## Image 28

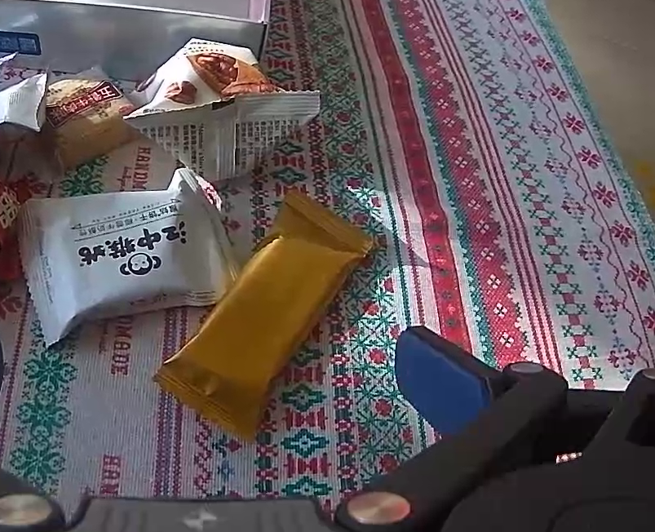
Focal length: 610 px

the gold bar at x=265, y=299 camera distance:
22.5cm
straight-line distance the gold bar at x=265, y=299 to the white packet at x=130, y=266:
5.1cm
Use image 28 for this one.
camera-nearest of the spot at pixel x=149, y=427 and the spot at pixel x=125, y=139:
the spot at pixel x=149, y=427
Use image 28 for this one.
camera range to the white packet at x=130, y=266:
21.1cm
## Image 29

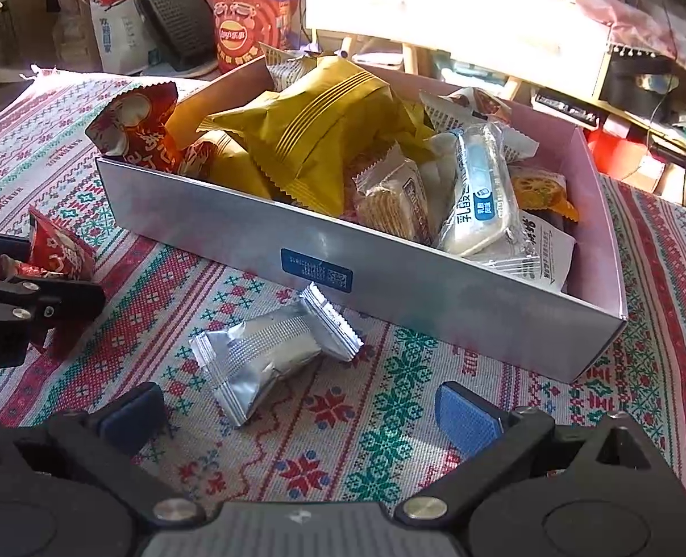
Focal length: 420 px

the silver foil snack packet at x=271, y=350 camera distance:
14.3cm
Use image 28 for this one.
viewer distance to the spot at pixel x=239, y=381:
20.7cm
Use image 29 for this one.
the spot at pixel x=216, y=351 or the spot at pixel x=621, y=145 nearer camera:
the spot at pixel x=216, y=351
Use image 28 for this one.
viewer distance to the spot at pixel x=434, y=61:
35.5cm
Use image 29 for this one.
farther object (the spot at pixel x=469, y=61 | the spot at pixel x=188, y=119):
the spot at pixel x=469, y=61
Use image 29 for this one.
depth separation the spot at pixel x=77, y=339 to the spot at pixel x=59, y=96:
19.0cm
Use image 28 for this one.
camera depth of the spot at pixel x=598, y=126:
37.0cm
